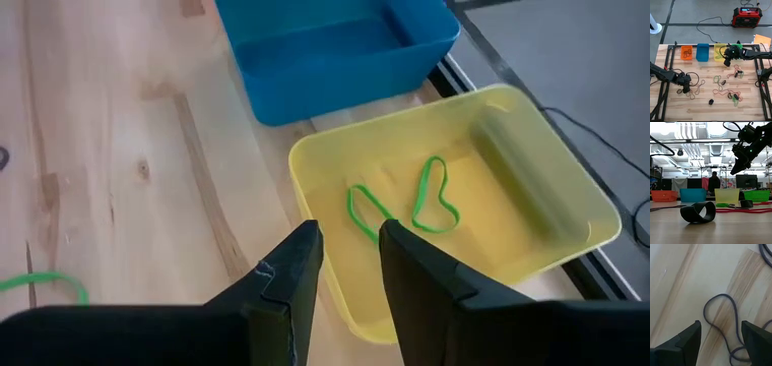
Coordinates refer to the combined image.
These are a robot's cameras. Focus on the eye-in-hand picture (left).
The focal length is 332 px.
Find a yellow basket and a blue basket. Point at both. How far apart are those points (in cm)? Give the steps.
Yellow basket: pixel (568, 204), depth ≈ 22.9 cm
Blue basket: pixel (305, 73), depth ≈ 23.7 cm
Gap in the image plane ≈ 20.7 cm
Depth gap = 23.7 − 22.9 = 0.8 cm
Total distance = √(gap in the image plane² + depth gap²) = √(20.7² + 0.8²) = 20.7 cm
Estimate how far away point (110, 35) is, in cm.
31.9
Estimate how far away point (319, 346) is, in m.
0.21
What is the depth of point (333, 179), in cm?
26.9
